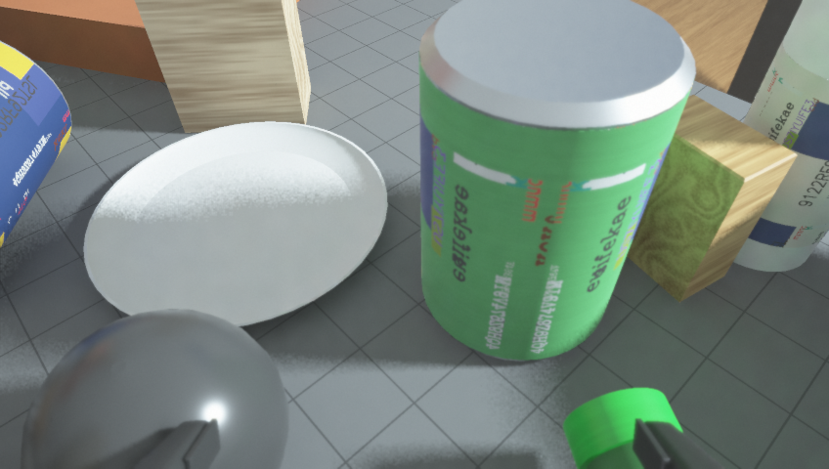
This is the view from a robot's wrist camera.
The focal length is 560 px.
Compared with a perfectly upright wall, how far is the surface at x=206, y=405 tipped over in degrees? 53 degrees
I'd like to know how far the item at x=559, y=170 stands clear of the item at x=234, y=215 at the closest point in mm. 22 millimetres
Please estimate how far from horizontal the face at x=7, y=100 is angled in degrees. 62 degrees
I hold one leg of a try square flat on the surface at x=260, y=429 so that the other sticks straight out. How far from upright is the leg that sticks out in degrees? 65 degrees
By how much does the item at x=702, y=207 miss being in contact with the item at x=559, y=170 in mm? 16 millimetres
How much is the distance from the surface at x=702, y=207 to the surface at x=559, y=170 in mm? 87 millimetres
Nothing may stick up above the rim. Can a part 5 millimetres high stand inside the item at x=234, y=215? yes
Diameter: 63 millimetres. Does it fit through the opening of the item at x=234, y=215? yes
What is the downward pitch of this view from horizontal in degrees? 46 degrees
